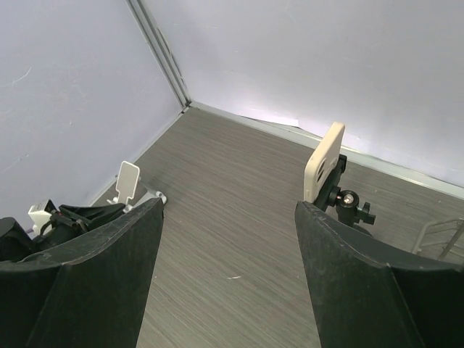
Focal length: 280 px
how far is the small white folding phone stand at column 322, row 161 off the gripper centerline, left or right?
Maybe 95 millimetres right.

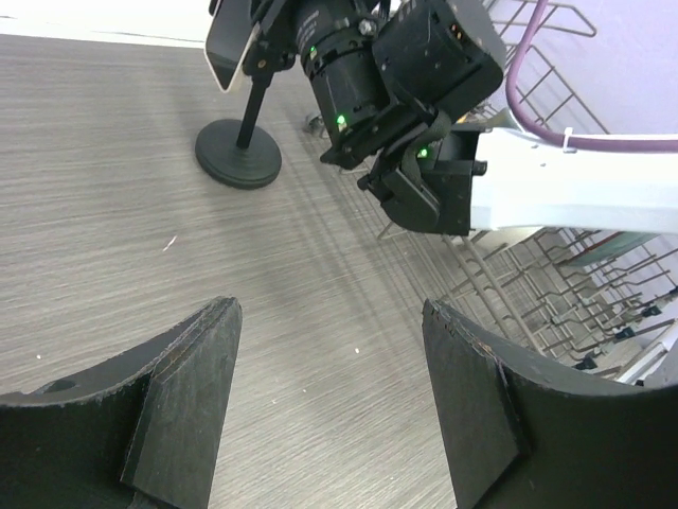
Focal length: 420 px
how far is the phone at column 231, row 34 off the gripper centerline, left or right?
Maybe 99 millimetres left.

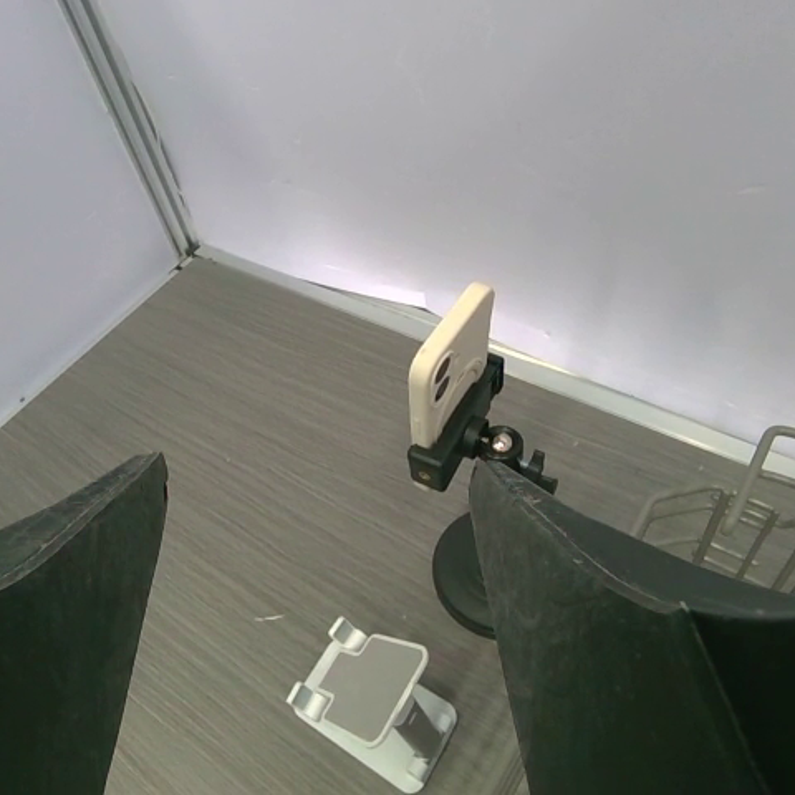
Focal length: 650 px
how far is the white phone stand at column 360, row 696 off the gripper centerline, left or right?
Maybe 23 millimetres right.

